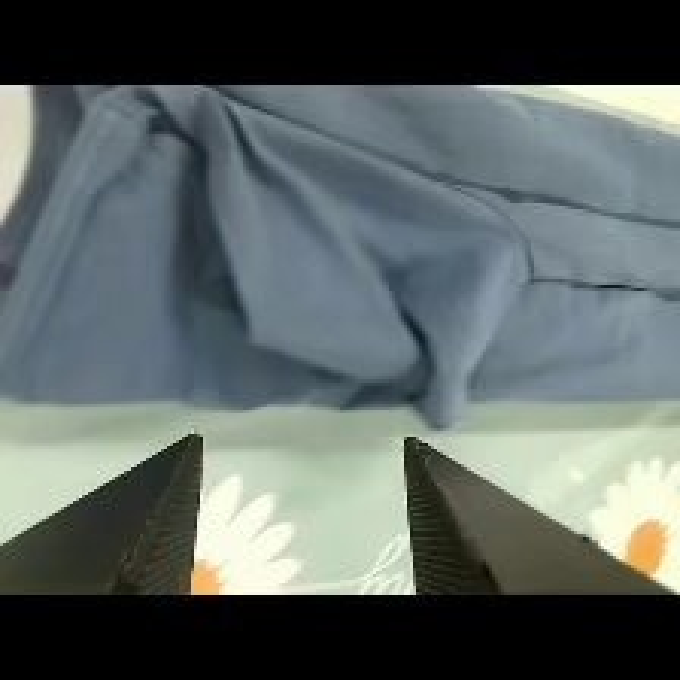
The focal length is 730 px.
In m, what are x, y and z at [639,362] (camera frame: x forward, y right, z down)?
(0.458, 0.202, 0.007)

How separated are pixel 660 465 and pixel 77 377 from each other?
1.231ft

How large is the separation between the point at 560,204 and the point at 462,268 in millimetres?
98

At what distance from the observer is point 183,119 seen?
0.32m

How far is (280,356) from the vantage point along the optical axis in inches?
13.66

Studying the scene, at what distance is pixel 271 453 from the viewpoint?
353 mm

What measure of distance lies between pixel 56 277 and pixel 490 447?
0.25m

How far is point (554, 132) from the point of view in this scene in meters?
0.41

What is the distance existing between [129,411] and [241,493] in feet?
0.22

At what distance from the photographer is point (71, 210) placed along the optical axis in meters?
0.30

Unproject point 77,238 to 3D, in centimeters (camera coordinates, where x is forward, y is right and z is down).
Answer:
(30.3, -10.0, -4.7)

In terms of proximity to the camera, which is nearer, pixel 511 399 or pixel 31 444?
pixel 31 444

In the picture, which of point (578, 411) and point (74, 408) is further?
point (578, 411)

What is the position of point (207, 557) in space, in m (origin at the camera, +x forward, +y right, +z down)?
(0.343, -0.051, 0.097)

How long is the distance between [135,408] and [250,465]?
63 mm

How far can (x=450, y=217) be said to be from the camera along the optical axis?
0.37m

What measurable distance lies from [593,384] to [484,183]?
14.5 cm

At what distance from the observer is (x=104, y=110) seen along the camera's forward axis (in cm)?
29.8

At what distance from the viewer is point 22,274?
0.969ft

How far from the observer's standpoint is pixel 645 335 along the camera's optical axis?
0.46 m
